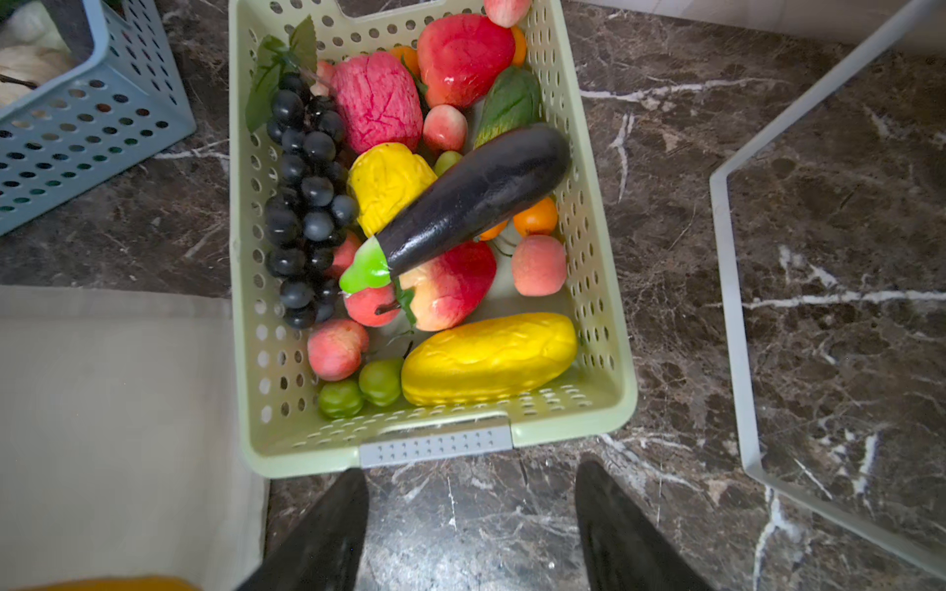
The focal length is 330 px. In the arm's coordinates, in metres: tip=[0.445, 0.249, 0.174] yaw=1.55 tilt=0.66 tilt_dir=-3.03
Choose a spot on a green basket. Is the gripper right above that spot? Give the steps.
Green basket: at (435, 444)
Going straight down, the gripper lands at: (485, 427)
Offset right in the image ≈ -0.026 m
Offset up in the image ≈ -0.008 m
Image right, in the arm's axes = (cos(yaw), sin(yaw)) = (cos(1.55), sin(1.55)) = (0.021, 1.000)
Image up, in the arm's axes = (-sin(yaw), cos(yaw)) = (-1.000, 0.021)
Move = offset right × image right + offset up × image up = -0.026 × (0.021, 1.000) + (-0.008) × (-1.000, 0.021) = (0.007, -0.026) m
Target = tip + move = (0.445, 0.249) + (0.007, -0.026) = (0.452, 0.223) m
Distance to move = √(0.007² + (-0.026)²) = 0.027 m
Lined up (within 0.02 m)? 0.027 ≥ 0.02, so no
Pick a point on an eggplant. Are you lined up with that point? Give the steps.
Eggplant: at (476, 200)
Going straight down, the gripper lands at: (485, 427)
Offset right in the image ≈ -0.003 m
Offset up in the image ≈ 0.114 m
Image right, in the arm's axes = (cos(yaw), sin(yaw)) = (cos(1.55), sin(1.55)) = (0.021, 1.000)
Image up, in the arm's axes = (-sin(yaw), cos(yaw)) = (-1.000, 0.021)
Move = offset right × image right + offset up × image up = -0.003 × (0.021, 1.000) + 0.114 × (-1.000, 0.021) = (-0.114, -0.001) m
Target = tip + move = (0.445, 0.249) + (-0.114, -0.001) = (0.331, 0.248) m
Distance to move = √((-0.114)² + (-0.001)²) = 0.114 m
Lined up (within 0.02 m)? 0.114 ≥ 0.02, so no
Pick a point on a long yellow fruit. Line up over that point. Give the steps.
Long yellow fruit: at (489, 358)
Going straight down, the gripper lands at: (485, 427)
Offset right in the image ≈ 0.001 m
Offset up in the image ≈ 0.032 m
Image right, in the arm's axes = (cos(yaw), sin(yaw)) = (cos(1.55), sin(1.55)) = (0.021, 1.000)
Image up, in the arm's axes = (-sin(yaw), cos(yaw)) = (-1.000, 0.021)
Move = offset right × image right + offset up × image up = 0.001 × (0.021, 1.000) + 0.032 × (-1.000, 0.021) = (-0.032, 0.002) m
Target = tip + move = (0.445, 0.249) + (-0.032, 0.002) = (0.413, 0.251) m
Distance to move = √((-0.032)² + 0.002²) = 0.032 m
Lined up before the move (within 0.02 m)? 0.032 ≥ 0.02, so no
